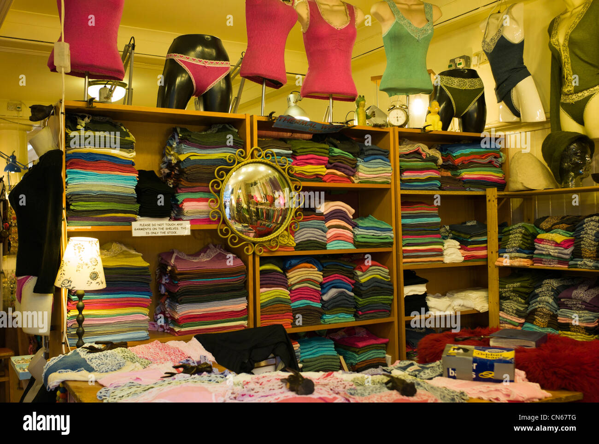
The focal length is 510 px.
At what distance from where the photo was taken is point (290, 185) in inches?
116

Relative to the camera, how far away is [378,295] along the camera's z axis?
10.6ft

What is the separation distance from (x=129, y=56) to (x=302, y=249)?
4.90 ft

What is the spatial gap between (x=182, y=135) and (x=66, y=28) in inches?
28.5

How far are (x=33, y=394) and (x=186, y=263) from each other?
922mm

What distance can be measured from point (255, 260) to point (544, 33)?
2.61 meters

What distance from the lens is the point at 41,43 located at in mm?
4930

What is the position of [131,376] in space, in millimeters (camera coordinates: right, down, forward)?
(-551, 506, 1661)

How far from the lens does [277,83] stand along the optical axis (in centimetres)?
294

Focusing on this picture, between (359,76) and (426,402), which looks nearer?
(426,402)

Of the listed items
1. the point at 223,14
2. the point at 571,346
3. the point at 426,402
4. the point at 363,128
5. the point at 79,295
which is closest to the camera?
the point at 426,402

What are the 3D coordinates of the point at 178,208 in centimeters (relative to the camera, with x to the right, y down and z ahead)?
(-66, -7, 278)

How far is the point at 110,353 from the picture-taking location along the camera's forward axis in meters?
1.94

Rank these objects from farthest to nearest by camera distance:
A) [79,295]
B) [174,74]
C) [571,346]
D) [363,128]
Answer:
1. [363,128]
2. [174,74]
3. [79,295]
4. [571,346]

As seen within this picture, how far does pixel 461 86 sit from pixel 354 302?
5.54 feet

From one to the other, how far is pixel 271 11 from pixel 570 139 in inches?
74.7

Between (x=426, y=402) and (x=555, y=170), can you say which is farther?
(x=555, y=170)

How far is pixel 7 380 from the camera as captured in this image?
12.4ft

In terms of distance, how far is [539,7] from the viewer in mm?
3619

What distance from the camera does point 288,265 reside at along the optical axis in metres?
3.02

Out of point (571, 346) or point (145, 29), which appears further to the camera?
point (145, 29)

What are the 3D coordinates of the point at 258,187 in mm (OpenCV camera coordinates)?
(-234, -195, 2883)

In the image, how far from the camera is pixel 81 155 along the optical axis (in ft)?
8.13
